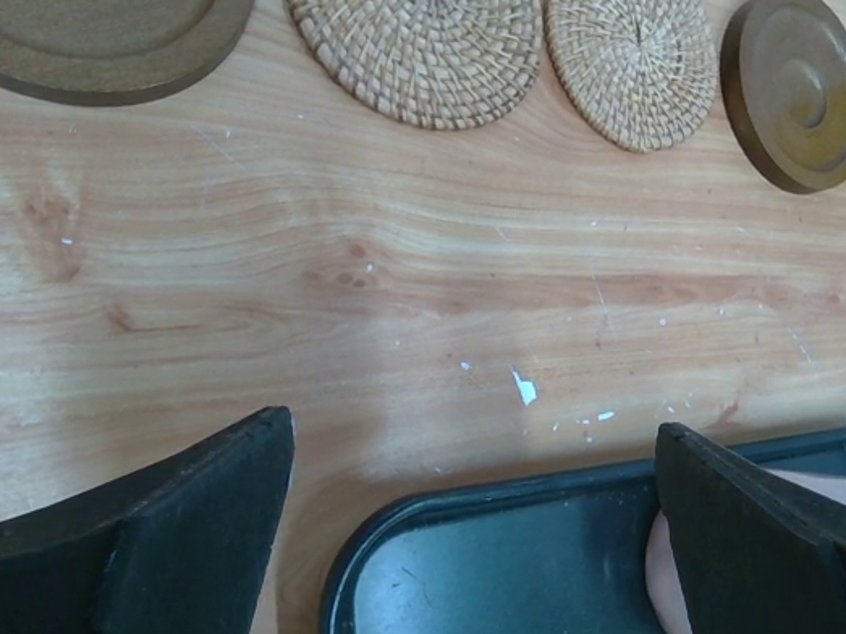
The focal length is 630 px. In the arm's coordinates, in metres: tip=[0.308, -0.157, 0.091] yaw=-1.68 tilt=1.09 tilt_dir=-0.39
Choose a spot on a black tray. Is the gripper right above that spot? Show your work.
Black tray: at (487, 608)
Going straight down, the gripper lands at: (365, 432)
Offset right in the image ≈ 0.051 m
Offset up in the image ≈ -0.064 m
Image right, in the arm's axes = (cos(yaw), sin(yaw)) = (cos(-1.68), sin(-1.68)) = (-0.109, -0.994)
Image up, in the arm's axes = (-sin(yaw), cos(yaw)) = (0.994, -0.109)
Move = offset right · image right + offset up · image up = 0.051 · (-0.109, -0.994) + (-0.064) · (0.994, -0.109) = (-0.069, -0.044) m
Goal = tip + move = (0.308, -0.157) + (-0.069, -0.044) = (0.239, -0.201) m
Length of the move = √((-0.069)² + (-0.044)²) = 0.082 m
Lined up (within 0.02 m)? 0.082 ≥ 0.02, so no
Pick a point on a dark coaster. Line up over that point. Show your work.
Dark coaster: at (793, 80)
Going straight down, the gripper lands at: (365, 432)
Offset right in the image ≈ 0.221 m
Offset up in the image ≈ 0.193 m
Image right, in the arm's axes = (cos(yaw), sin(yaw)) = (cos(-1.68), sin(-1.68)) = (-0.109, -0.994)
Image up, in the arm's axes = (-sin(yaw), cos(yaw)) = (0.994, -0.109)
Move = offset right · image right + offset up · image up = 0.221 · (-0.109, -0.994) + 0.193 · (0.994, -0.109) = (0.168, -0.241) m
Goal = tip + move = (0.308, -0.157) + (0.168, -0.241) = (0.476, -0.398) m
Length of the move = √(0.168² + (-0.241)²) = 0.294 m
Lined up to begin with (within 0.02 m)? 0.294 ≥ 0.02, so no
